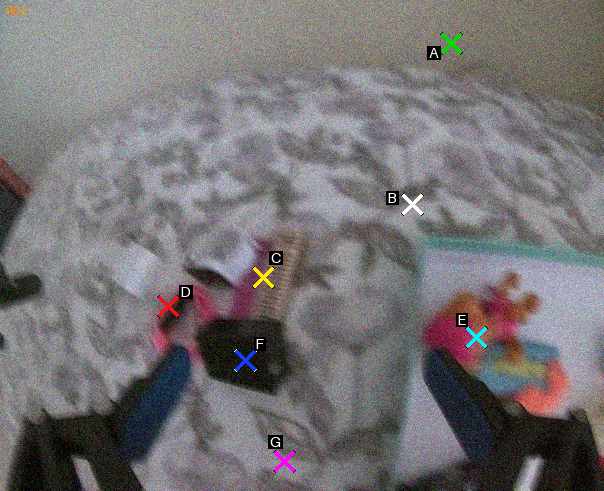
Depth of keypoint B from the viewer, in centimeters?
About 22.2 centimetres from the camera.
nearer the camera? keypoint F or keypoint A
Keypoint F, I think.
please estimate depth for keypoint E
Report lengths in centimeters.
About 12.7 centimetres from the camera.
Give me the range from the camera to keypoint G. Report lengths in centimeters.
Estimated at 15.0 centimetres.
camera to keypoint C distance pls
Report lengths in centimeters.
Keypoint C sits about 20.5 centimetres away.
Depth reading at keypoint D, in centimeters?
Maybe 20.7 centimetres.
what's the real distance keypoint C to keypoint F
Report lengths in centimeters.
Straight line: 6.7 centimetres.
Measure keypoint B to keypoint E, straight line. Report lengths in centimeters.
approx 12.7 centimetres
